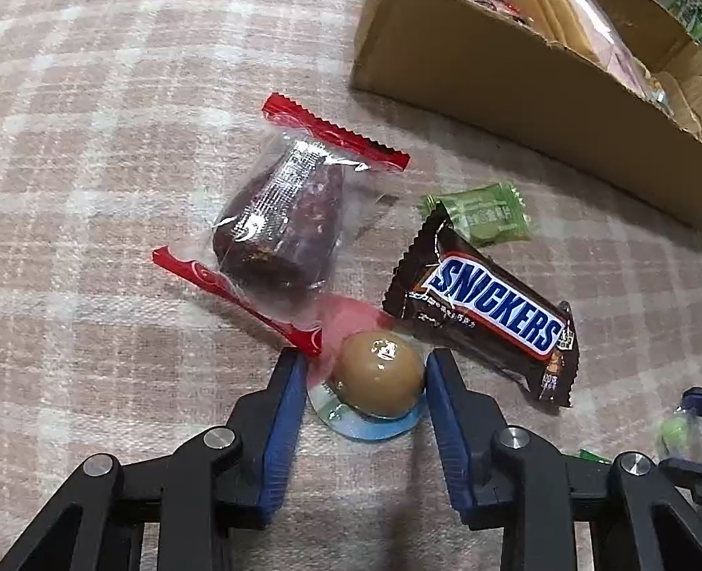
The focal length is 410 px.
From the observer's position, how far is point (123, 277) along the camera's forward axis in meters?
0.121

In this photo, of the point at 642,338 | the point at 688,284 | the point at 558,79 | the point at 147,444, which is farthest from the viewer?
the point at 688,284

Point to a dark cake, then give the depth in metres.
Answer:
(283, 224), 0.110 metres

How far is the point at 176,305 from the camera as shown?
123 mm

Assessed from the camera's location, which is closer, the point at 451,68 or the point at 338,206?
the point at 338,206

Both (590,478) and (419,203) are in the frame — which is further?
(419,203)

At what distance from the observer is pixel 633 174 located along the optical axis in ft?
0.566

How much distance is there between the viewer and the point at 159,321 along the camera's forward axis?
12.0 cm

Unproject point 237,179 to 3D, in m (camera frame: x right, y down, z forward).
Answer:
(-0.041, -0.037, 0.141)

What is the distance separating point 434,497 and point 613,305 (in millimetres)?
121

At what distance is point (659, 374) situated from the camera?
0.161 m

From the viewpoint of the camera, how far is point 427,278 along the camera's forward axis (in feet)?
0.432

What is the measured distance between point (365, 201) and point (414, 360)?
62mm

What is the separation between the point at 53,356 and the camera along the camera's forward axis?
107 millimetres

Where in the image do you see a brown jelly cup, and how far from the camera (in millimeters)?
(380, 370), 118 millimeters

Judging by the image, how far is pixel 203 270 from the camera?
0.367 feet

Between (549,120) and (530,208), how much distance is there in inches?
1.60

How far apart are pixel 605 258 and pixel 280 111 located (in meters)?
0.161

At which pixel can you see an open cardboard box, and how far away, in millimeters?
[516, 89], 143 millimeters

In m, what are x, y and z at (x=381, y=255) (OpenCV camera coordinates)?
(0.011, -0.010, 0.145)

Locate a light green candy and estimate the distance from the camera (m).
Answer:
[478,213], 0.155 m
